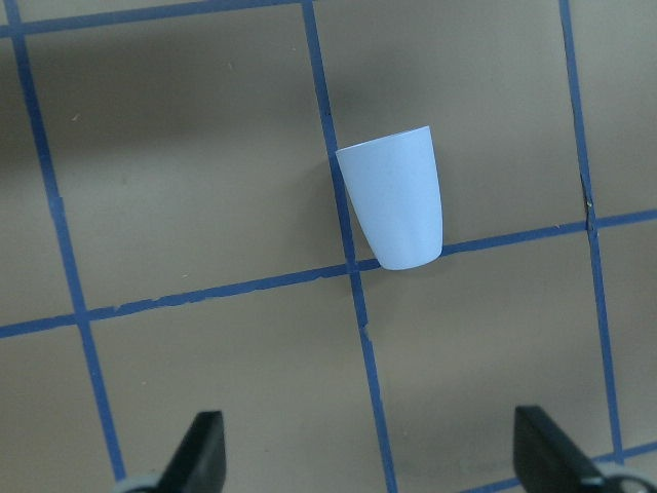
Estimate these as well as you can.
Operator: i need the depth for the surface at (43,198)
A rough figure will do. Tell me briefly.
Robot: 0.40 meters from the camera.
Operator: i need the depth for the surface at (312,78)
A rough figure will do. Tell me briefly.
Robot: 0.42 meters from the camera.
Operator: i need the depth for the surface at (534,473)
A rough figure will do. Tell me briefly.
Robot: 0.13 meters from the camera.
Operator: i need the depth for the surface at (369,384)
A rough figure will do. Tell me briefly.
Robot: 0.45 meters from the camera.
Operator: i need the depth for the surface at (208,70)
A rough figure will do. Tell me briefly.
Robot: 0.41 meters from the camera.
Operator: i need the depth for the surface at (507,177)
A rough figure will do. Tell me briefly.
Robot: 0.45 meters from the camera.
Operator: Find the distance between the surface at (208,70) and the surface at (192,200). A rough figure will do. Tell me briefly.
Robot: Roughly 0.11 meters.
